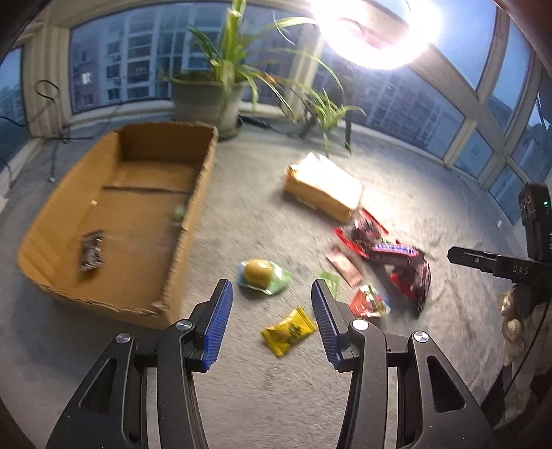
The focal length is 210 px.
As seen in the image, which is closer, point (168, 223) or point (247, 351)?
point (247, 351)

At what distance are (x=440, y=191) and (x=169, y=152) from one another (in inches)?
29.14

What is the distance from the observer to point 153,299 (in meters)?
0.161

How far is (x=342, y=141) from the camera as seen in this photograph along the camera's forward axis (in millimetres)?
513

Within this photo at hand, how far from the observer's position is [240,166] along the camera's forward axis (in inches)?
12.86

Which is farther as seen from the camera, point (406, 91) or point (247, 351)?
point (406, 91)

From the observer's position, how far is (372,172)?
1.427 ft

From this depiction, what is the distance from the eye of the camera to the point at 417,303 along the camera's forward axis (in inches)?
8.45

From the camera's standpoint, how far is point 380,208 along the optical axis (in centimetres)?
34.5

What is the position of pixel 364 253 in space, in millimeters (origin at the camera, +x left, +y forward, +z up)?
(-113, 242, -29)

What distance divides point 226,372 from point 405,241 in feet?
1.048

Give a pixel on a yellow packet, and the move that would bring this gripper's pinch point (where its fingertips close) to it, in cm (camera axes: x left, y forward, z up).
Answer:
(288,331), offset (-1.4, 3.8, -5.3)

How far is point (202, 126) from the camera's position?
26.3 cm

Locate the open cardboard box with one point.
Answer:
[193,207]

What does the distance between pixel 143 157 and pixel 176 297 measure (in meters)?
0.259

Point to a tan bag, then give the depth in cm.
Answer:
(324, 186), 28.4 cm

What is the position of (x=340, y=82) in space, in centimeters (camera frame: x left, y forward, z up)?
(-14.7, 36.4, 32.0)

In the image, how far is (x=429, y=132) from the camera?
676 millimetres

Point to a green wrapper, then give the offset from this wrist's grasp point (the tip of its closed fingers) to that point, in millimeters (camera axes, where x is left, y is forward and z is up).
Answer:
(262,276), offset (10, 63, -9)

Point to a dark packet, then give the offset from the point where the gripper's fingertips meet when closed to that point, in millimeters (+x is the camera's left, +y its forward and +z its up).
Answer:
[91,250], offset (185, 29, 14)

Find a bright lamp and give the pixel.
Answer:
(375,27)

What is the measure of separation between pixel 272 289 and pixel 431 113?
94.1 cm

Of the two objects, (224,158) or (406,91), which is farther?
(406,91)
